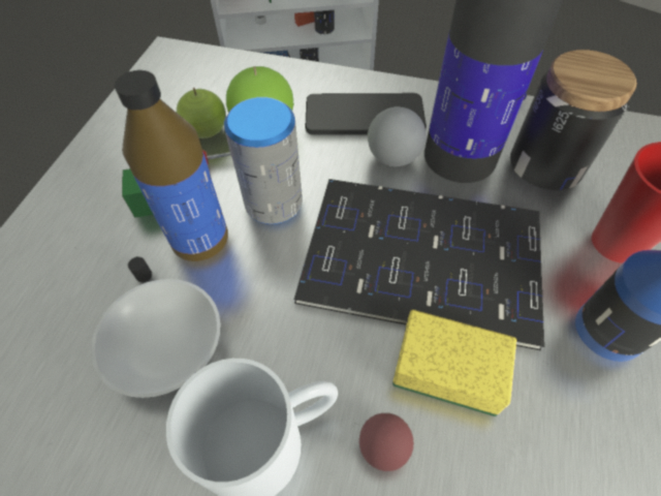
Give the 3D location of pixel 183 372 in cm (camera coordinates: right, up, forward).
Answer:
(-13.0, -11.0, 41.7)

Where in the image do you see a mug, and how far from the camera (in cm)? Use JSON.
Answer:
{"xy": [241, 427], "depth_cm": 39.4}

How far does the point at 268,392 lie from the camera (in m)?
0.38

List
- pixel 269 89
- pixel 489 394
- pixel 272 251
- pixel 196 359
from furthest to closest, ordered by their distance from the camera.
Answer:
pixel 269 89
pixel 272 251
pixel 196 359
pixel 489 394

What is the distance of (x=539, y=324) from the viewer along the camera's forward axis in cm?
43.7

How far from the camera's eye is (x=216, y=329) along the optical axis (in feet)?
1.38

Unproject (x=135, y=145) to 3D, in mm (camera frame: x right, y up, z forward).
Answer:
(-153, 80, 369)

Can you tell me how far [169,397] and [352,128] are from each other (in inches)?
14.61

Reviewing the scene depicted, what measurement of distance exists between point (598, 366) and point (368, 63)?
1.66 metres

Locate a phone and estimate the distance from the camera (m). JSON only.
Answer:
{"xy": [353, 111], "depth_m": 0.608}

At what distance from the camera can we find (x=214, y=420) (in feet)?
1.30

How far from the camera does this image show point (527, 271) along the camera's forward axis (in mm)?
470

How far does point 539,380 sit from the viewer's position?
418 mm

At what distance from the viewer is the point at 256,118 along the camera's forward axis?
0.43 meters

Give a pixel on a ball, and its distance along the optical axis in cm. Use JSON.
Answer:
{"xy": [397, 136], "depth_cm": 51.2}

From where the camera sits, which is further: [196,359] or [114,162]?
[114,162]

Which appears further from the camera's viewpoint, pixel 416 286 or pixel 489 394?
pixel 416 286

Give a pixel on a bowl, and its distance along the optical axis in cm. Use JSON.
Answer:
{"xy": [155, 338], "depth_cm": 43.9}

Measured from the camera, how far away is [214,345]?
1.347 ft

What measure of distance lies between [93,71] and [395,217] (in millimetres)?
2095

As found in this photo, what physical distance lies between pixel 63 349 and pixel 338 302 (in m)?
0.26
